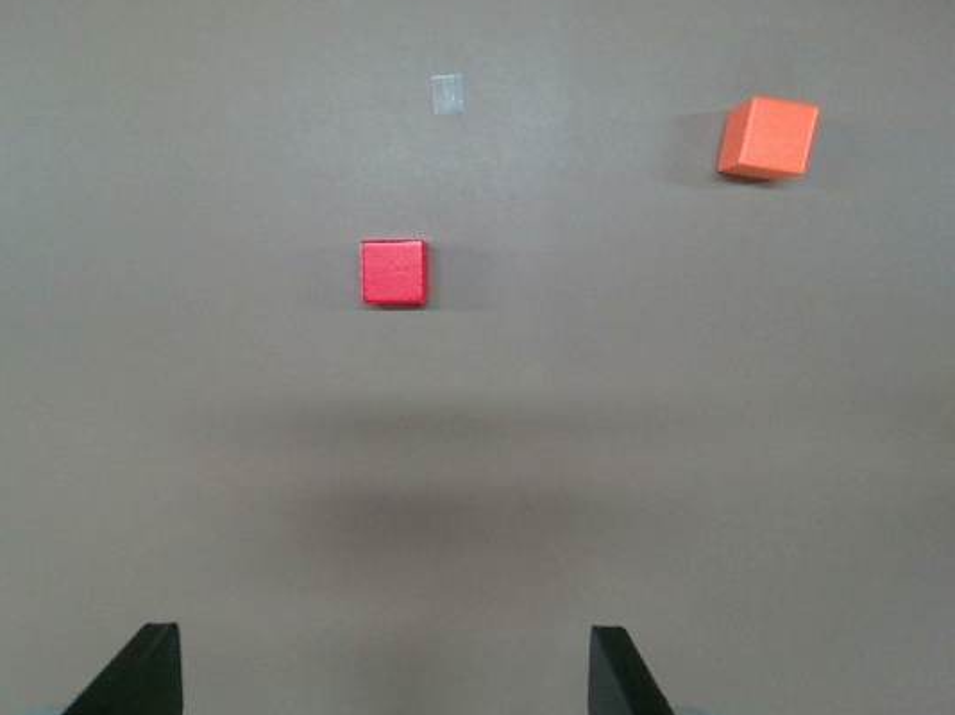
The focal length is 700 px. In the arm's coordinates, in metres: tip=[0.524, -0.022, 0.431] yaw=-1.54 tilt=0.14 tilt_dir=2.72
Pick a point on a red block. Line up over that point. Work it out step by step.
Red block: at (396, 269)
Going straight down, the gripper lands at: (449, 345)
Gap right in the picture ~ -0.039 m
Gap up in the picture ~ 0.067 m
Picture right, in the arm's axes = (cos(yaw), sin(yaw)) = (cos(-1.54), sin(-1.54)) = (0.031, -1.000)
Picture up, in the arm's axes = (-sin(yaw), cos(yaw)) = (1.000, 0.031)
Move = gap right * picture right + gap up * picture up = -0.039 * (0.031, -1.000) + 0.067 * (1.000, 0.031) = (0.066, 0.041) m
Goal = tip + move = (0.524, -0.022) + (0.066, 0.041) = (0.590, 0.019) m
Distance to move = sqrt(0.066**2 + 0.041**2) = 0.078 m
Already lined up (within 0.02 m)? 0.078 >= 0.02, so no
